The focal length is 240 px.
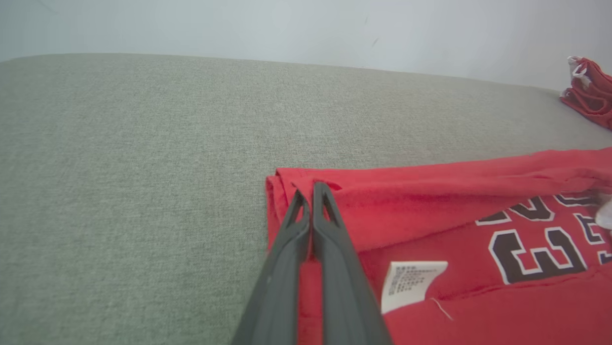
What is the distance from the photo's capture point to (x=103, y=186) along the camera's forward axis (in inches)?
5.97

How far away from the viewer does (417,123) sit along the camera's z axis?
0.259 meters

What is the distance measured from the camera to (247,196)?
15.9cm

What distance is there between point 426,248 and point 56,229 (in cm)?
22.2

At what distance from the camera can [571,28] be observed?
0.559 metres

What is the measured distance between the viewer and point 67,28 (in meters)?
0.409

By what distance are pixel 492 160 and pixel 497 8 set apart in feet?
1.675

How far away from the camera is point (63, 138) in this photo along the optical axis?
177mm

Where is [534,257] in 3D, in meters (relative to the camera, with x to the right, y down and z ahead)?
(0.162, 0.060, 0.159)

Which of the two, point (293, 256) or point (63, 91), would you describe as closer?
point (293, 256)

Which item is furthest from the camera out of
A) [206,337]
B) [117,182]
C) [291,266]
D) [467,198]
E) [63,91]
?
[63,91]

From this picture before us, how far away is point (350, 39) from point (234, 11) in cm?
23.2

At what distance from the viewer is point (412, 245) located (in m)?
0.151

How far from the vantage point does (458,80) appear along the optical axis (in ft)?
1.322

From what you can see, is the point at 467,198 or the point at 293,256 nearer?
the point at 293,256

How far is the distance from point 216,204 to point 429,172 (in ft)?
0.536

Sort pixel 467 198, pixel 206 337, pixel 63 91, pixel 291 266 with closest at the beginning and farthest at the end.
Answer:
pixel 291 266 < pixel 206 337 < pixel 467 198 < pixel 63 91

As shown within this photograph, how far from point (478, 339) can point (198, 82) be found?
30.8cm

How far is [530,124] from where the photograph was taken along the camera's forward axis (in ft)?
1.025

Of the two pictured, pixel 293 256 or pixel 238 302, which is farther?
pixel 238 302

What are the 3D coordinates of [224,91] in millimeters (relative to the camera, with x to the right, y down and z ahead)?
(-83, -82, 249)

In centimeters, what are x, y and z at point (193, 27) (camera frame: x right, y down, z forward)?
(-20.7, -26.7, 44.7)

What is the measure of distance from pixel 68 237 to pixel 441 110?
360 millimetres
